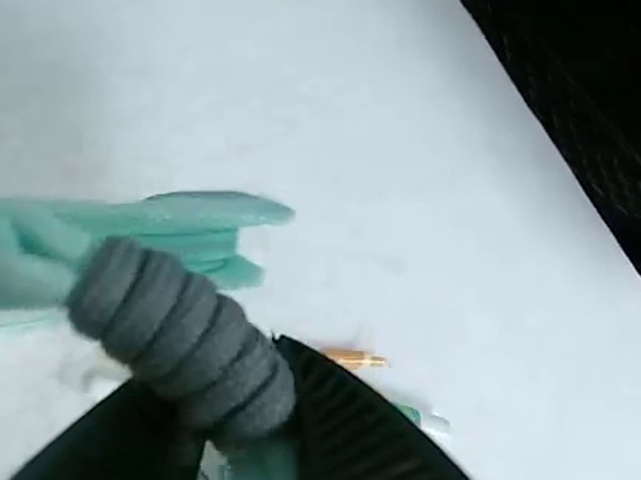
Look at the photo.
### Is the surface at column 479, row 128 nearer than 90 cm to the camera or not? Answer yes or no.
yes

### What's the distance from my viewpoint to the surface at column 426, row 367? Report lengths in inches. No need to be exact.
16 in

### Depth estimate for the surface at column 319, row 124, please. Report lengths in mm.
410 mm

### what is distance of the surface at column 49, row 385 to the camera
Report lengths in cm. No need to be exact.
30 cm

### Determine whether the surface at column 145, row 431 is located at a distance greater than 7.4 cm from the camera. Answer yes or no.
yes

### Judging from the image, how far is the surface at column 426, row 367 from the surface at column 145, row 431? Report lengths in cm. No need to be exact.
31 cm

